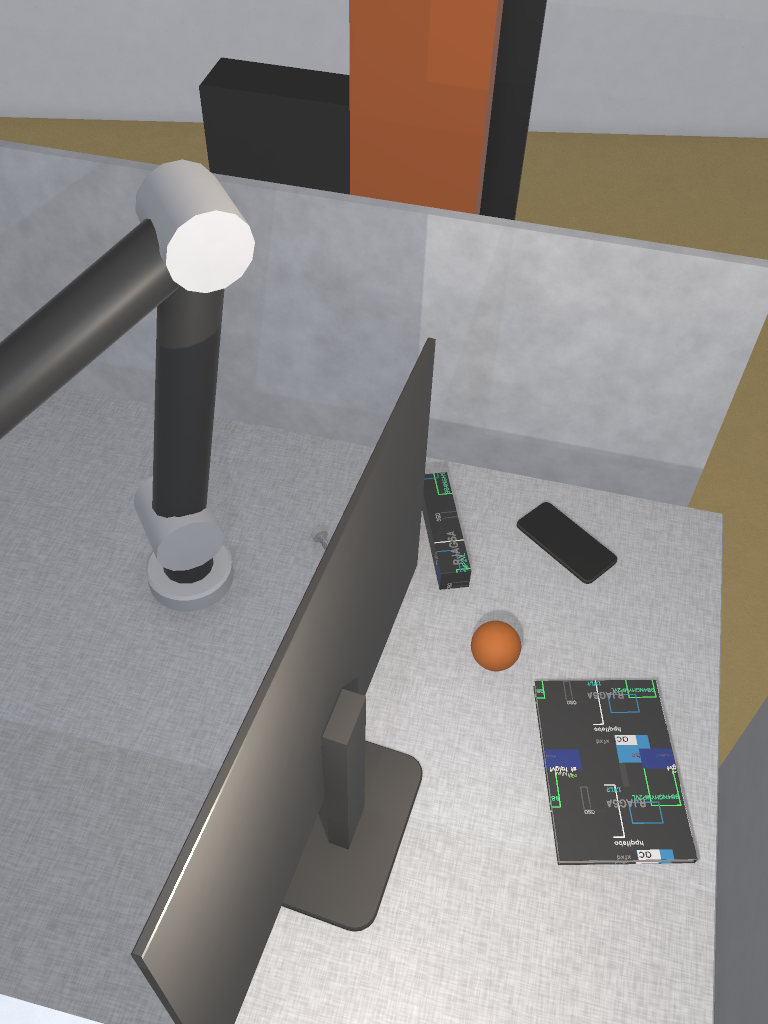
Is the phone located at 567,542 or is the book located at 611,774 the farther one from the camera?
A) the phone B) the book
A
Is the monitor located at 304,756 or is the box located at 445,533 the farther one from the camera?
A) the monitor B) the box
B
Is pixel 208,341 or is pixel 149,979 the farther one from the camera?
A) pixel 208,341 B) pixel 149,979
A
